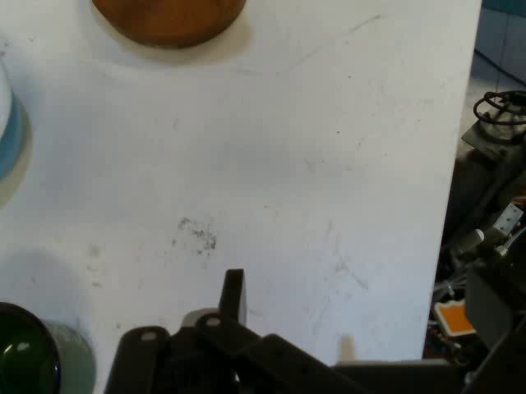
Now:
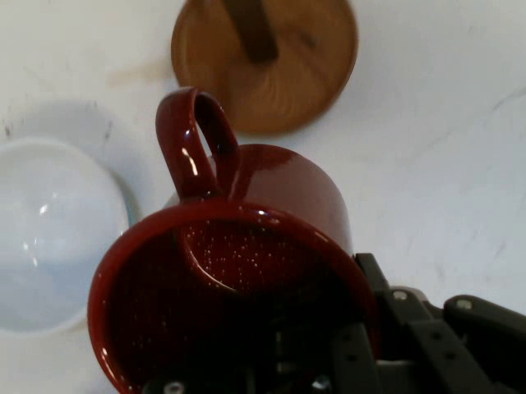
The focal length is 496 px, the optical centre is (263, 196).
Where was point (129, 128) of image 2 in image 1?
[25, 48]
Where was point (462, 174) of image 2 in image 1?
[329, 82]
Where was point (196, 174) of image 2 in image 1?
out of view
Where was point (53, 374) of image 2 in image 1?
out of view
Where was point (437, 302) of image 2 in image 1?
[309, 187]
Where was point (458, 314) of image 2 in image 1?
on the gripper
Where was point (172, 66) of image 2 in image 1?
out of view
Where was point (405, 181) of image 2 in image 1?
[281, 89]
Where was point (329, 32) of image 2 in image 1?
out of view
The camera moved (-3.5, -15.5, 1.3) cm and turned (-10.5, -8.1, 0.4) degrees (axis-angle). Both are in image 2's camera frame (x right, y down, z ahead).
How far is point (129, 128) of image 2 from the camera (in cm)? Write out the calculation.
Match in image 1: (25, 48)
Lens distortion: small
With the camera's turn undone = (25, 48) rotated by (10.5, 8.1, -0.4) degrees = (91, -44)
Parallax in y = -44 − 128 = -172 px
Pixels from centre = -44 − 196 = -240 px
Depth = (focal length × move down − pixels from centre × move ahead) ÷ parallax = (496 × (-15.5) − (-240) × 1.3) ÷ (-172) = (-7688 − (-312)) ÷ (-172) = -7376 ÷ (-172) = 42.9 cm
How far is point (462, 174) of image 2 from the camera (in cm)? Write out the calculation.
Match in image 1: (329, 82)
Lens distortion: small
With the camera's turn undone = (329, 82) rotated by (10.5, 8.1, -0.4) degrees = (408, -25)
Parallax in y = -25 − 174 = -199 px
Pixels from centre = -25 − 196 = -221 px
Depth = (focal length × move down − pixels from centre × move ahead) ÷ parallax = (496 × (-15.5) − (-221) × 1.3) ÷ (-199) = (-7688 − (-287.3)) ÷ (-199) = -7400.7 ÷ (-199) = 37.2 cm
